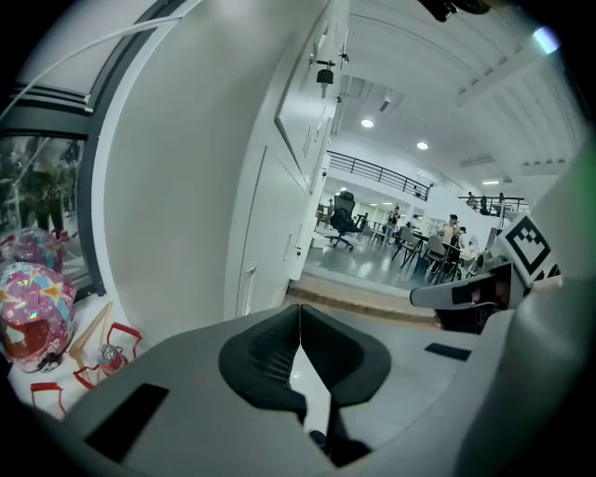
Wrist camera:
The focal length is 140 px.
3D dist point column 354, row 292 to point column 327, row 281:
0.33 m
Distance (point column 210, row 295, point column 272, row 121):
0.21 m
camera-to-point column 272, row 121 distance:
0.13 m
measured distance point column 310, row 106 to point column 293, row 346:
0.39 m
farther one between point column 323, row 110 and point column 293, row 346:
Point column 323, row 110
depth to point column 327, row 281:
1.55 m
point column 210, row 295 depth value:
0.14 m
